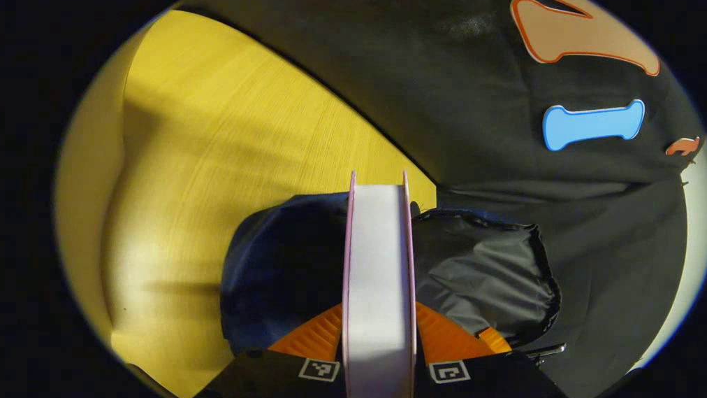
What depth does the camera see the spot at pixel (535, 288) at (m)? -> about 0.190 m
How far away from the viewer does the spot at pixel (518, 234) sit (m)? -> about 0.220 m
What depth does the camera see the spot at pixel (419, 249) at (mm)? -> about 269 mm
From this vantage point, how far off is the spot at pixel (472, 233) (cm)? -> about 24.2 cm
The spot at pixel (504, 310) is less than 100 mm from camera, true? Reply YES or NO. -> NO
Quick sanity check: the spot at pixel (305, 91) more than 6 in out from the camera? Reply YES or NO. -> YES
